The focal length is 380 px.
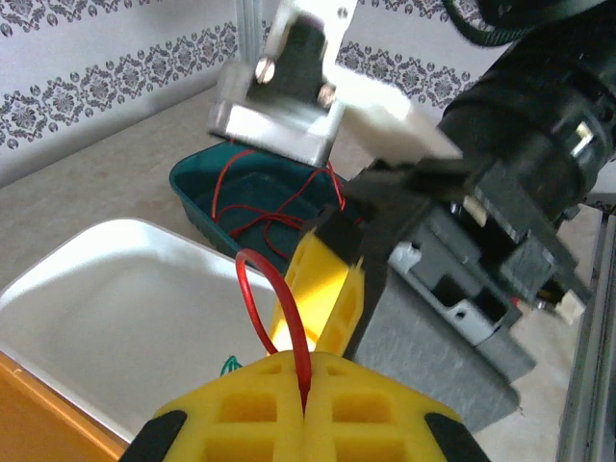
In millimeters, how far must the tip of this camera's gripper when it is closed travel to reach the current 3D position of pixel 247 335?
288

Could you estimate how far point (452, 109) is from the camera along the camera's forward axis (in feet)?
0.48

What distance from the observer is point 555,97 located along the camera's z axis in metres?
0.12

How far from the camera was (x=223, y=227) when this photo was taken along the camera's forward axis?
1.554 ft

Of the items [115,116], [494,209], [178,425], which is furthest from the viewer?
[115,116]

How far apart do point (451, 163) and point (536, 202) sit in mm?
40

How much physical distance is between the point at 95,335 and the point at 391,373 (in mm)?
350

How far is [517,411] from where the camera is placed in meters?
0.33

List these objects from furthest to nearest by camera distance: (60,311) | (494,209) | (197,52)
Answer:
(197,52) > (60,311) > (494,209)

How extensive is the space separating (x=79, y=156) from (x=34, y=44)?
155 mm

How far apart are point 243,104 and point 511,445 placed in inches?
13.66

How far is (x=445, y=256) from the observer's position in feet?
0.34

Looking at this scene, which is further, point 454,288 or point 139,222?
point 139,222

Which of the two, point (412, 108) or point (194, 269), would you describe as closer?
point (412, 108)

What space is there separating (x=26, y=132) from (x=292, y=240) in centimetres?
41.5

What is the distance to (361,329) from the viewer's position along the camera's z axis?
0.317 feet

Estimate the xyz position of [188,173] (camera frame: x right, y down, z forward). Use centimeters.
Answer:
(-14.2, -7.6, 47.4)

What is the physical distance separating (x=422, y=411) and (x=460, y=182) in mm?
62

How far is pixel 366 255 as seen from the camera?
110 mm

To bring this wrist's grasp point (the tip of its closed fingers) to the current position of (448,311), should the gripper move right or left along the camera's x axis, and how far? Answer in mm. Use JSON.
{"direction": "right", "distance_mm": 39}

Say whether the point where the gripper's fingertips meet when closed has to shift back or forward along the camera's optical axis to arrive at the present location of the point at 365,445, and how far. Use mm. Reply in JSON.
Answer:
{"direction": "back", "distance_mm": 34}

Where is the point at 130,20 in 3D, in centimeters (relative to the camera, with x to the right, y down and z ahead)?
(-26.9, -33.6, 58.9)

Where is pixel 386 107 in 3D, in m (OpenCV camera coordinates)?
(0.026, -0.038, 0.114)

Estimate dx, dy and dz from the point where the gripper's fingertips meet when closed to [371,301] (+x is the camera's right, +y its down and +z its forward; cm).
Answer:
(1.7, -1.7, 0.4)

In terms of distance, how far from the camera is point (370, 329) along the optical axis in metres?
0.10

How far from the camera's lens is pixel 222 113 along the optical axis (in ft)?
0.36
